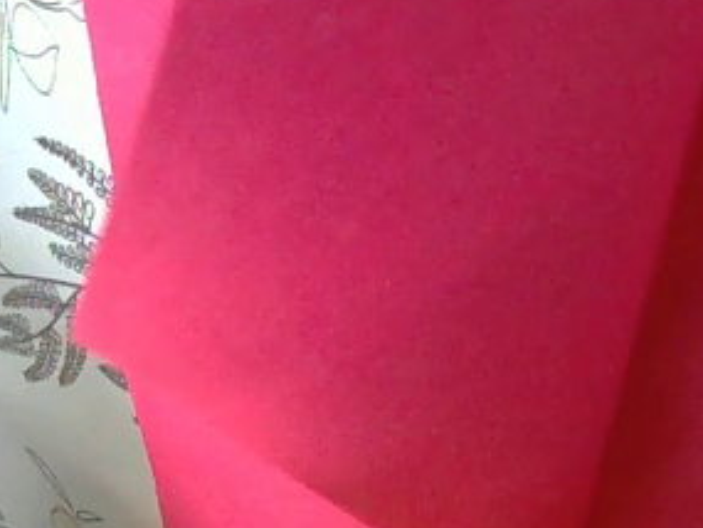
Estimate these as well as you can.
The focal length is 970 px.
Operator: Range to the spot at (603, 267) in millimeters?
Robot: 65 millimetres.
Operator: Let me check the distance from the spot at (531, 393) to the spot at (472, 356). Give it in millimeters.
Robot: Looks like 6 millimetres.
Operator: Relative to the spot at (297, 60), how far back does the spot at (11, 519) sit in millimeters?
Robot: Depth difference is 79 millimetres.
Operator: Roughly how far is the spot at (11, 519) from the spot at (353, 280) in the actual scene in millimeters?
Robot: 101 millimetres or so.
